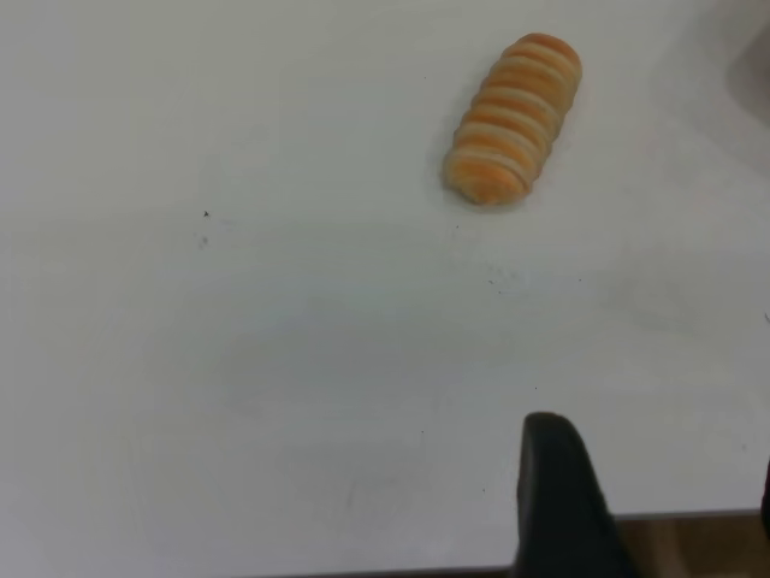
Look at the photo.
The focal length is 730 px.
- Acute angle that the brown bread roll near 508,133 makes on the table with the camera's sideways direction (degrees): 64
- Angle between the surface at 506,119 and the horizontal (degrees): 9
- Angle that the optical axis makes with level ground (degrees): 62
